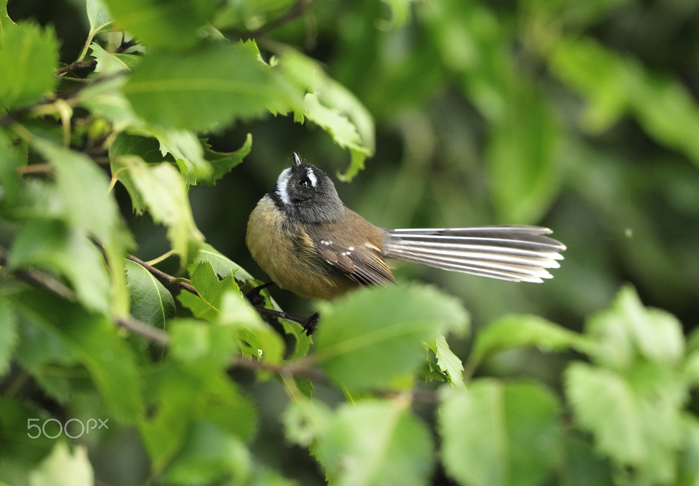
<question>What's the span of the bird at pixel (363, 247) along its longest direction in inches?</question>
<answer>5.6 inches.</answer>
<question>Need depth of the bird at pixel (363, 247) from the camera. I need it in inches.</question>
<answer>18.3 inches.</answer>
